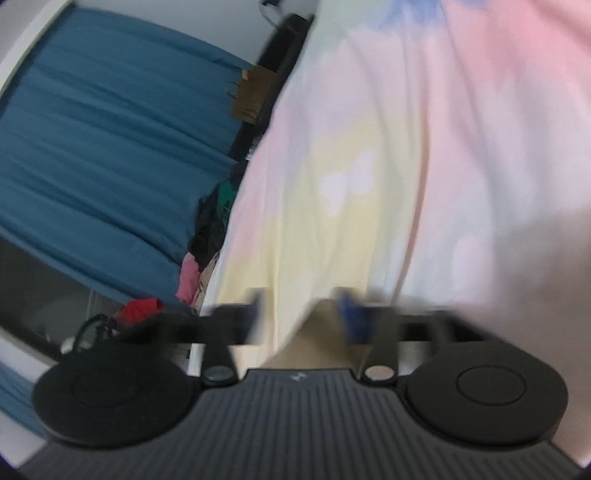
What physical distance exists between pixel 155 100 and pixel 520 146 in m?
1.773

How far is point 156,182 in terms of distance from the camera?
1.406 m

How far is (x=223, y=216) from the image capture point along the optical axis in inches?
47.45

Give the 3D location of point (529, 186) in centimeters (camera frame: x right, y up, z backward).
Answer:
(9.2, 1.8, -8.1)

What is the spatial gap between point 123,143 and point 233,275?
1.459 meters

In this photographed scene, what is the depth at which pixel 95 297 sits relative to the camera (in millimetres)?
1572

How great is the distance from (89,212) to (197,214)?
0.696 m

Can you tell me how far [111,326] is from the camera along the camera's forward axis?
101.3 cm

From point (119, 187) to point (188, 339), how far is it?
1.632 meters

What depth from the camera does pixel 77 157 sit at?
1194 mm

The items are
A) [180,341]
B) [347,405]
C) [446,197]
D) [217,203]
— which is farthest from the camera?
[217,203]

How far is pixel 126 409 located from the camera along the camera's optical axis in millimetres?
39

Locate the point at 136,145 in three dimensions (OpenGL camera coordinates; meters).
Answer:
(-0.963, 0.505, -1.345)

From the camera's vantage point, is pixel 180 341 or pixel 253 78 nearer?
pixel 180 341

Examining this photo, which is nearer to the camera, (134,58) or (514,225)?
(514,225)

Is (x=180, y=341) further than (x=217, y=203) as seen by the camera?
No

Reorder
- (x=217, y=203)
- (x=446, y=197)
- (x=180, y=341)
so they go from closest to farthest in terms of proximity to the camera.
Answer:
(x=180, y=341), (x=446, y=197), (x=217, y=203)

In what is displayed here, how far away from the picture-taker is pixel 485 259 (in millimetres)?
96

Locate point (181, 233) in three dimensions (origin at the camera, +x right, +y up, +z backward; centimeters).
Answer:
(-67.7, -0.9, -145.8)

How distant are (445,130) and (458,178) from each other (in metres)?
0.036

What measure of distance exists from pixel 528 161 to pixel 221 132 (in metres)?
1.666

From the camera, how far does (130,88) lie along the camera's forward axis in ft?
4.197

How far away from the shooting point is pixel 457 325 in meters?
0.075
